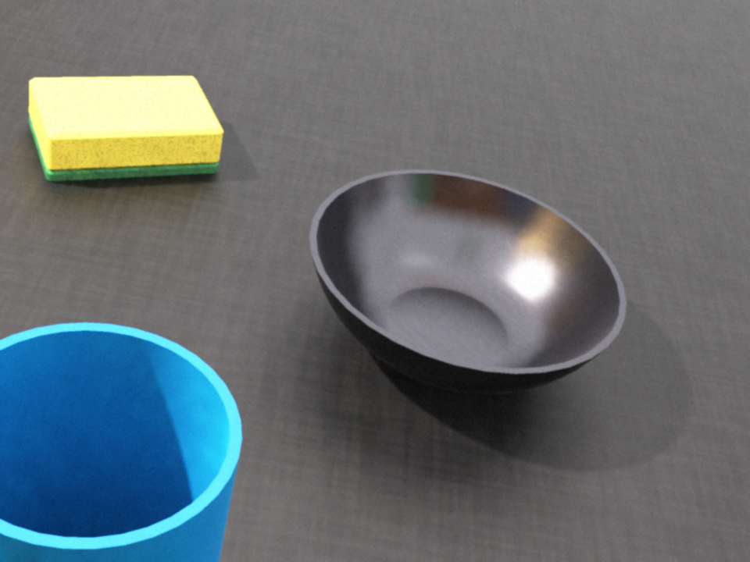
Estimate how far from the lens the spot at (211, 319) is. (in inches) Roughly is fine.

Approx. 19 inches

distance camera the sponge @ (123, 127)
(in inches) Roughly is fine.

Approx. 21 inches

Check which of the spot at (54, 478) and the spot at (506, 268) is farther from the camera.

The spot at (506, 268)

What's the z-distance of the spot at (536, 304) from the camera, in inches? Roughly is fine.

Approx. 20 inches

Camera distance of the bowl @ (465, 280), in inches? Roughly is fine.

Approx. 21 inches

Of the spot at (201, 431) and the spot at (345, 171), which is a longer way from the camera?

The spot at (345, 171)

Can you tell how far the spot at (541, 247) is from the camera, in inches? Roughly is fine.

Approx. 21 inches

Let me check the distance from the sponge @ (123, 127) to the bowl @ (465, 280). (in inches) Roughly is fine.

Approx. 7 inches

